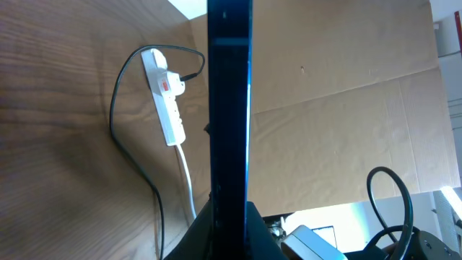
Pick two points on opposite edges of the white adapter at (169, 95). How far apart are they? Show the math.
Actual size ≈ 20.5 cm
Edge pixels: (156, 49), (183, 141)
Size in pixels = √((183 - 156)² + (141 - 49)²) = 96 px
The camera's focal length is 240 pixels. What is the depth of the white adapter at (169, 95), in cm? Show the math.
Depth = focal length · actual size / size in pixels = 240 · 20.5 / 96 = 51.2 cm
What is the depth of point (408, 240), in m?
0.19
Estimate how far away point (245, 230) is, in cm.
6.5
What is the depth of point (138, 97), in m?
0.44
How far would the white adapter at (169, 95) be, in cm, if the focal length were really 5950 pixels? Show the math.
Depth = focal length · actual size / size in pixels = 5950 · 20.5 / 96 = 1270.6 cm
